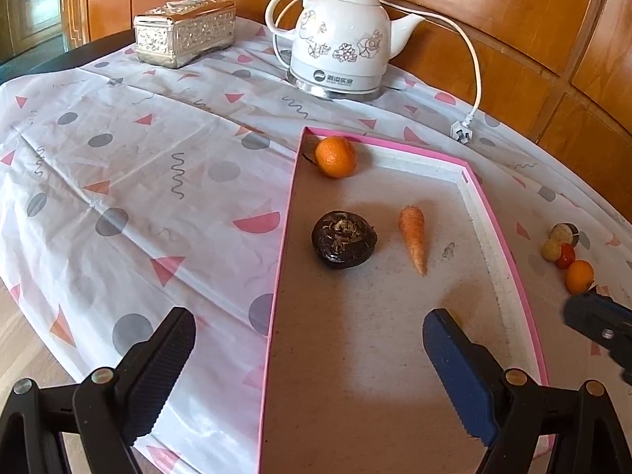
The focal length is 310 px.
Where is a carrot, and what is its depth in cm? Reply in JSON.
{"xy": [411, 218], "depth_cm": 24.8}
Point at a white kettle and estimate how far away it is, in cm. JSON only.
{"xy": [346, 39], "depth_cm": 36.4}
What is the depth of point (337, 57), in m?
0.382
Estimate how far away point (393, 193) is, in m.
0.295
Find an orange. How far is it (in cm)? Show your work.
Position in the image: (335, 153)
Edges: (329, 136), (342, 177)
Size in the image = sqrt((342 - 329)^2 + (177 - 136)^2) = 43 px
Real size ≈ 4.0 cm
Distance from the camera = focal length * real size / size in the image = 310 * 4.0 / 43 = 28.8 cm
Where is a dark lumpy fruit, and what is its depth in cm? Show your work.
Position in the image: (343, 239)
Edges: (321, 217), (364, 261)
Size in the image = sqrt((364 - 321)^2 + (261 - 217)^2) = 62 px
Real size ≈ 4.4 cm
Distance from the camera = focal length * real size / size in the image = 310 * 4.4 / 62 = 22.0 cm
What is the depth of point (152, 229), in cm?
22.3
